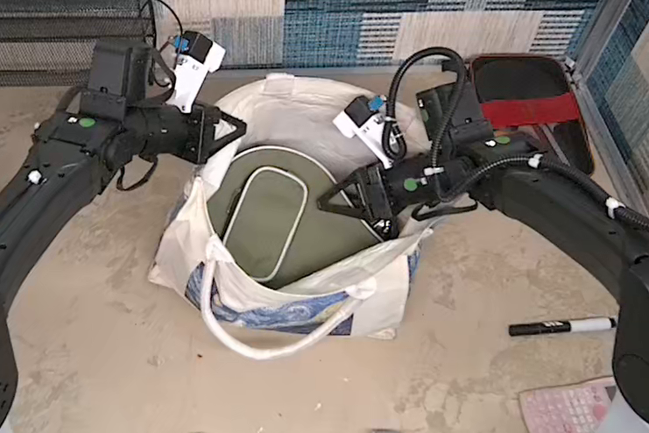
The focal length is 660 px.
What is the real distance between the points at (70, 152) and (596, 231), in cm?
45.8
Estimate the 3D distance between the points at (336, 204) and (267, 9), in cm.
45.7
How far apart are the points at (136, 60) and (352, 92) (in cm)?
29.2
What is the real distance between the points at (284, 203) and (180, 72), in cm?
21.3
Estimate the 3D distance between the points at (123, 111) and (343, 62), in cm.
67.3
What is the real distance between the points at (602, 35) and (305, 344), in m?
0.815
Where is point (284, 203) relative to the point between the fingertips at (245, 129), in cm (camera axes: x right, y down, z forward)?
4.9, 9.4, -0.3
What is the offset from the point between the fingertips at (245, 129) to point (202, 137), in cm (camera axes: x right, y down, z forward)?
-4.9, 1.0, -9.5
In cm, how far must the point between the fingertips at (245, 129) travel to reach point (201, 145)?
10.9
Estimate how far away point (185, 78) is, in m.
0.765
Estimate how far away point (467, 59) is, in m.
1.245
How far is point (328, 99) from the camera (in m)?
0.866
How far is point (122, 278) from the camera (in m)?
0.976
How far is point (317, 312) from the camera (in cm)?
81.2
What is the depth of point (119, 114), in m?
0.682
